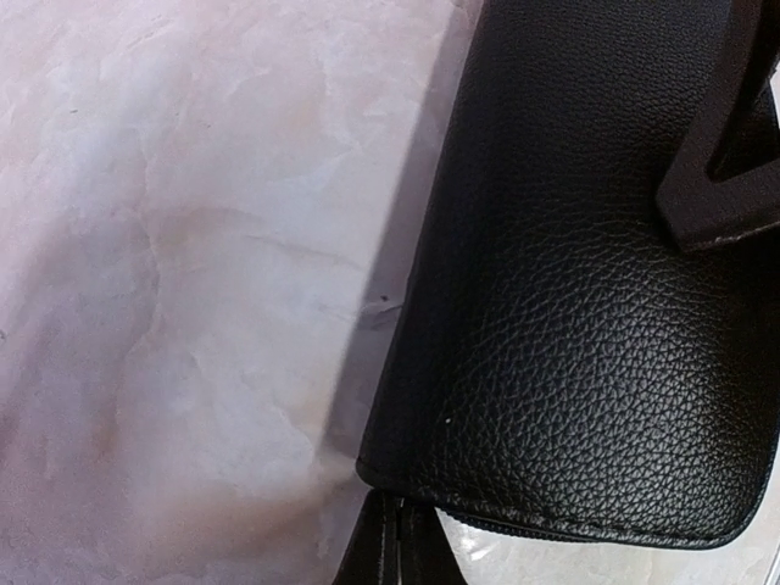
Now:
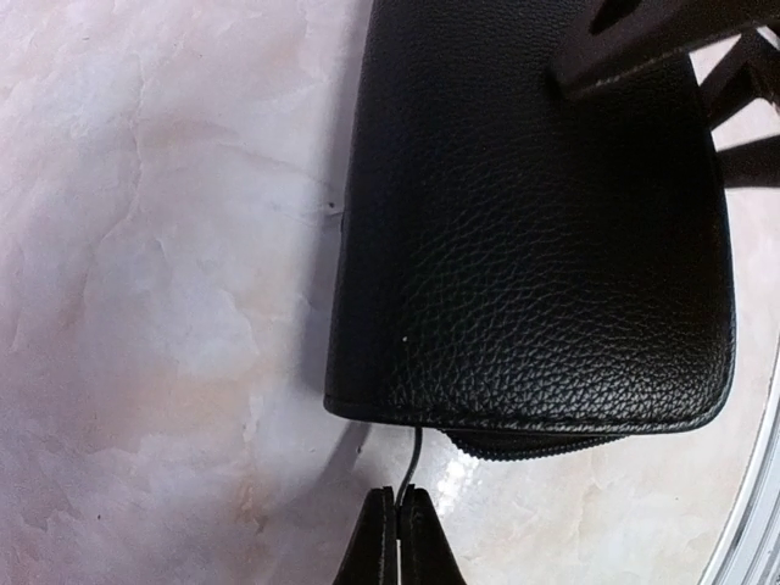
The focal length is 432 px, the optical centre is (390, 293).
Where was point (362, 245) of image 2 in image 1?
moved
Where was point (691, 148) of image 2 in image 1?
moved
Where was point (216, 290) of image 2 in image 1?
[267, 407]
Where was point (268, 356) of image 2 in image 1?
[334, 472]
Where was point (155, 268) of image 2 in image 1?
[194, 386]
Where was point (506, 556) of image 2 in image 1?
out of view
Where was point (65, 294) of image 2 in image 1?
[95, 417]
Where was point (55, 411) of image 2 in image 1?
[105, 539]
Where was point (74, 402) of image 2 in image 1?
[126, 530]
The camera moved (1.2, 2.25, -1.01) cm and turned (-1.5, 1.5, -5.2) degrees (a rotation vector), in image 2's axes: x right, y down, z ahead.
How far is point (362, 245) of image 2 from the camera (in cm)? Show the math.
Match in image 1: it moved, so can't triangulate
Depth ≈ 9.3 cm
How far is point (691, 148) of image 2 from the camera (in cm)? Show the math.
Match in image 1: it moved, so can't triangulate
Depth ≈ 9.5 cm
